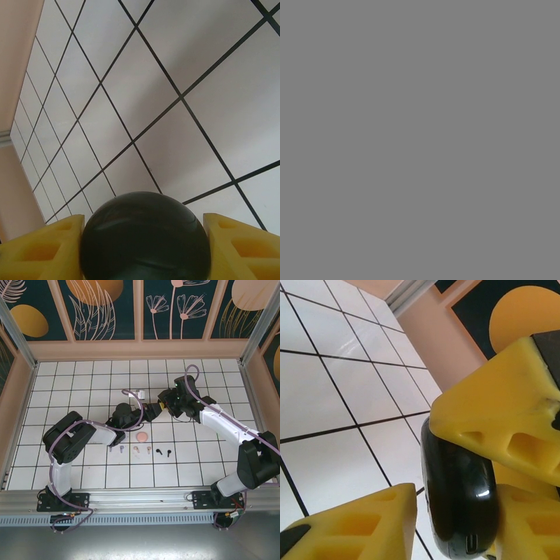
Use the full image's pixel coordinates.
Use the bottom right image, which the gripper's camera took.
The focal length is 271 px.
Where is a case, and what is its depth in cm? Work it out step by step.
Pixel: (458, 498)
Endpoints: (426, 491), (495, 481)
Apparent span = √((495 - 426)² + (491 - 481)²) = 70 px
Actual span ≈ 2.0 cm
Depth = focal length · actual span / apparent span = 271 · 2.0 / 70 = 7.7 cm
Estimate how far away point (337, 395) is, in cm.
30.9
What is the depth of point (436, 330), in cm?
66.9
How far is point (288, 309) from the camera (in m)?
0.33
